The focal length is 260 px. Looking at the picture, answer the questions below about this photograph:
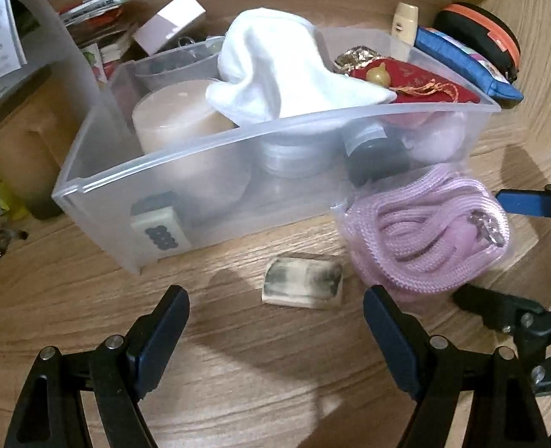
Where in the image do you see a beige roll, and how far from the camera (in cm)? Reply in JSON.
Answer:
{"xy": [175, 119], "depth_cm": 10.9}

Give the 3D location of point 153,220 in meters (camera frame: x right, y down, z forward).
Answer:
(-0.057, -0.002, 0.112)

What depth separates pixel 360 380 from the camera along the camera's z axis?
0.103m

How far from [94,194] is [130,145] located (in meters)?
0.085

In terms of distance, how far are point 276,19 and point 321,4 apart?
251mm

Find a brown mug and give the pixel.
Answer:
(22, 140)

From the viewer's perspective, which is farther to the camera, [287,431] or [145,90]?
[145,90]

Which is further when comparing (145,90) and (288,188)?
(145,90)

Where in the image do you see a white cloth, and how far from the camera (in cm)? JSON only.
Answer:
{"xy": [277, 72], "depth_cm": 11.1}

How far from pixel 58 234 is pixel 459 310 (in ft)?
0.957

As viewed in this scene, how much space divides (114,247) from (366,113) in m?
0.136

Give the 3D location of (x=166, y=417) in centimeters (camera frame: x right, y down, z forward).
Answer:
(-5.4, 9.6, 9.4)

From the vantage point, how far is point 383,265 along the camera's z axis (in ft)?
0.364

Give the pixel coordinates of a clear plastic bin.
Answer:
(200, 166)

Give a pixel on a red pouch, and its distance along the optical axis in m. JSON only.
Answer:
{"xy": [417, 81], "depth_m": 0.134}

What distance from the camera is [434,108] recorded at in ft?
0.337

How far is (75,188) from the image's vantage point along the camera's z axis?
7.9 cm

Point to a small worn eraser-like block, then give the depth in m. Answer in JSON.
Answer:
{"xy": [304, 281], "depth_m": 0.125}

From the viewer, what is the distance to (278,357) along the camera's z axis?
0.372 ft

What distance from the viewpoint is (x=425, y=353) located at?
0.064 meters

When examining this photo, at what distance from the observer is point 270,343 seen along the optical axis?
0.386ft

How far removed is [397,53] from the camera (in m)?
0.188
